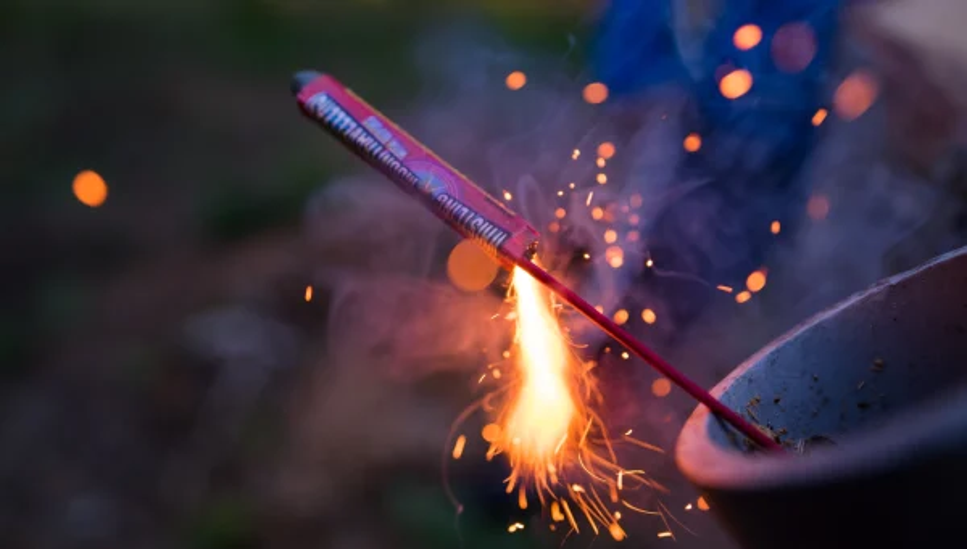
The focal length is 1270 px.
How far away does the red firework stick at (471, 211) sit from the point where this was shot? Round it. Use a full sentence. Measured from the camera, the red firework stick at (471, 211) is 42 cm away.
